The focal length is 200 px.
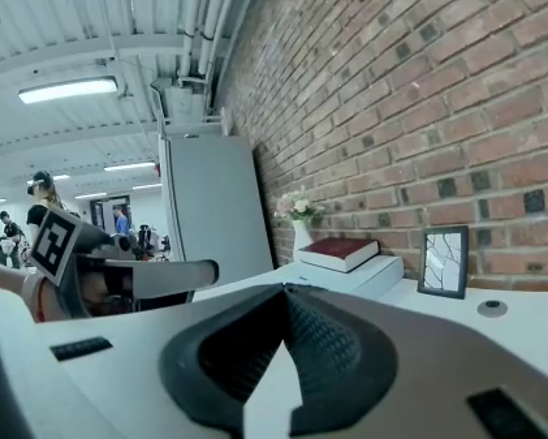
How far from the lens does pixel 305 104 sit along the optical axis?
72.0 centimetres

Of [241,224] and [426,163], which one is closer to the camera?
[426,163]

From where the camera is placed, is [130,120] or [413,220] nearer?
[413,220]

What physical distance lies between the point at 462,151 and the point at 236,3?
1970 millimetres

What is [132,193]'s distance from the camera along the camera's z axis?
3.80m

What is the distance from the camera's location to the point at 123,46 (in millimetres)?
1168

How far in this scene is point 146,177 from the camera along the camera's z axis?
12.684ft

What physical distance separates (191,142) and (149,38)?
60.77 inches

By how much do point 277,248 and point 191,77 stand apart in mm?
2039

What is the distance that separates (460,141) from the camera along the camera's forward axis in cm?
29.0

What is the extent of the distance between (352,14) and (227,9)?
119.8cm

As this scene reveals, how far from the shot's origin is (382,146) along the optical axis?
1.557ft

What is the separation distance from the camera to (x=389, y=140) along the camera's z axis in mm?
444

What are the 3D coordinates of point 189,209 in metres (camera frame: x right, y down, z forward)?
(-0.469, -0.048, 1.045)

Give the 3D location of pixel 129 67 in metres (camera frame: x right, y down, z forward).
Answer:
(-1.795, -1.737, 1.611)

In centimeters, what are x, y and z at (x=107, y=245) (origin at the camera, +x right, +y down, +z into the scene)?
(-17.8, 3.4, 17.8)

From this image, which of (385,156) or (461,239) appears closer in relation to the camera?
(461,239)

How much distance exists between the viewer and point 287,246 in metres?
1.17

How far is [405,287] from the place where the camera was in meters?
0.45

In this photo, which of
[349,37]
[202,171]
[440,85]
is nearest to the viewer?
[440,85]

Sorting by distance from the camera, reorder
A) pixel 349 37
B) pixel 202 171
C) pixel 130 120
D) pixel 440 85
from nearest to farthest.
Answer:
pixel 440 85, pixel 349 37, pixel 202 171, pixel 130 120

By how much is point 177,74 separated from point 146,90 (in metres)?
0.62

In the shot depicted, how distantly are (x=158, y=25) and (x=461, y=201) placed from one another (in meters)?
2.56
